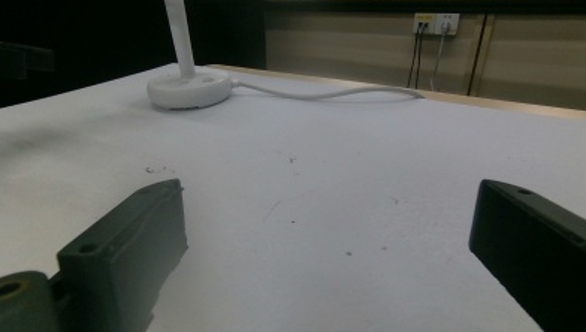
The image puts the spot at pixel <355, 154> at a depth of 30 centimetres.
Along the depth axis, the spot at pixel <227, 289> lies beyond the spot at pixel <398, 328> by 3 centimetres.
The distance between the lens and the spot at pixel <99, 60> is 88 centimetres.
Of the spot at pixel <389, 168> and the lamp located at <187, 78>, the one with the larger depth is the lamp located at <187, 78>.
The spot at pixel <334, 18> appears at a camera distance of 155 centimetres.
